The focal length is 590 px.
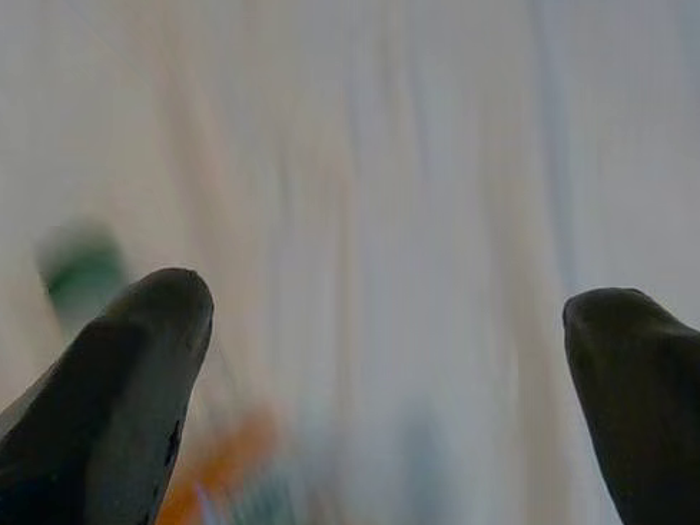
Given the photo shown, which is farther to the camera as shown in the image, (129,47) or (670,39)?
(670,39)

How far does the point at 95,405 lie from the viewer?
0.205 ft

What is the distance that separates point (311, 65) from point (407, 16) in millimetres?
69

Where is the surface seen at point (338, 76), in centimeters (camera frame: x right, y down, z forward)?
(-0.6, -9.6, 30.0)

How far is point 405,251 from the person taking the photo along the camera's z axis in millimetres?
262

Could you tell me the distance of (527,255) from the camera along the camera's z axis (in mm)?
270

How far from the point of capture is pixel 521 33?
335 millimetres

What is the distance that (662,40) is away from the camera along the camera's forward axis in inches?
13.78

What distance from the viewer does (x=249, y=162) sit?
0.886 feet

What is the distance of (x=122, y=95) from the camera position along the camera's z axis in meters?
0.276

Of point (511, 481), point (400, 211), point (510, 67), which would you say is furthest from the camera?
point (510, 67)

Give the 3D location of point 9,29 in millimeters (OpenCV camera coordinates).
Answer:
(-169, -116, 283)

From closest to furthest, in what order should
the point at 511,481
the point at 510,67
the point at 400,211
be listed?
the point at 511,481, the point at 400,211, the point at 510,67

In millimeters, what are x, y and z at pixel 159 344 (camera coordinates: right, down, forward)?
(-25, 11, 78)

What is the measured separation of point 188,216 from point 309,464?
0.115m

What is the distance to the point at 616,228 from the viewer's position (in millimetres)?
284

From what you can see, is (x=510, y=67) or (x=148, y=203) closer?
(x=148, y=203)

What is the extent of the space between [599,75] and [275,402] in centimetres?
25.5

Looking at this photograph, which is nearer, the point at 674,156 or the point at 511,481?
the point at 511,481

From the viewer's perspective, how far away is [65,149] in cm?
25.8

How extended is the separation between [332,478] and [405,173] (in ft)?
0.464

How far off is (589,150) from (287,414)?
204 mm

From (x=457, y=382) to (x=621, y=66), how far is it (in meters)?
0.220
